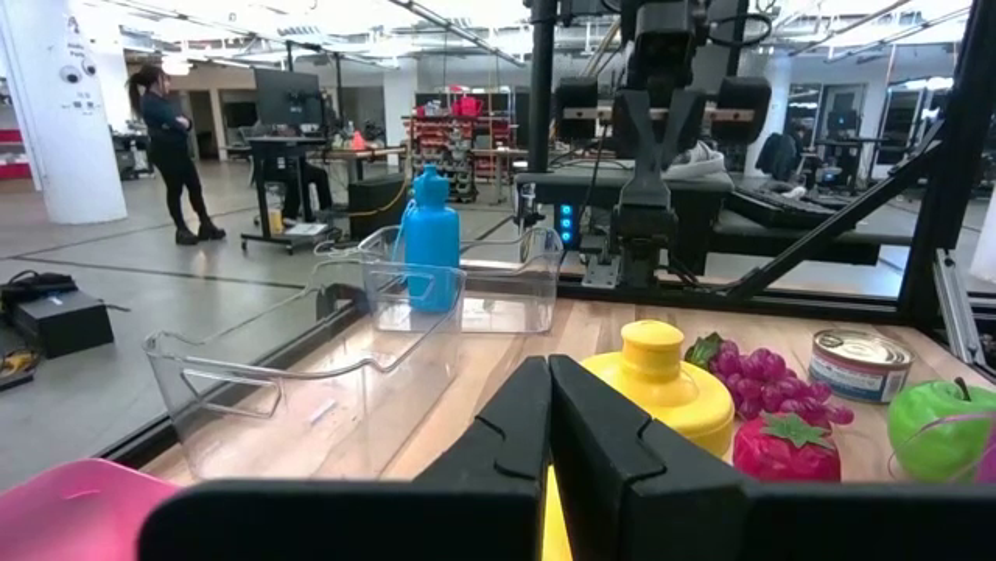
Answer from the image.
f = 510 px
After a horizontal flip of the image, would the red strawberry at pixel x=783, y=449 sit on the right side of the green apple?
yes
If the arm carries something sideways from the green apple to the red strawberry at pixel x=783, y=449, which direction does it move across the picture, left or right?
left
